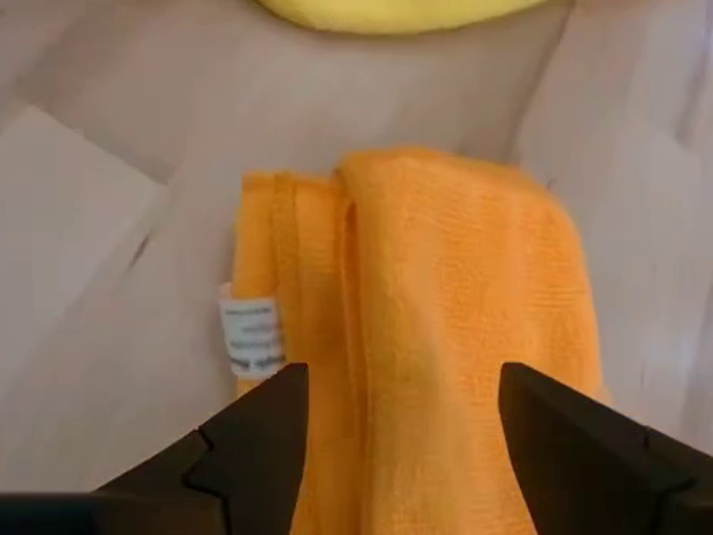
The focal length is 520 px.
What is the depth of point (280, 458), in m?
0.08
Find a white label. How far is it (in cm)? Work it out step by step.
Position in the image: (250, 316)
Opposite edges: (224, 334), (280, 326)
Size in pixels = sqrt((280 - 224)^2 + (334 - 326)^2) = 57 px
Real size: about 1.5 cm
Depth = focal length * real size / size in pixels = 520 * 1.5 / 57 = 13.7 cm
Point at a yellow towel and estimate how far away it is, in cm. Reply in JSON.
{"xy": [411, 255], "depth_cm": 12.6}
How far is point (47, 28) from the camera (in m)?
0.14
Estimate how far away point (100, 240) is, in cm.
13.7
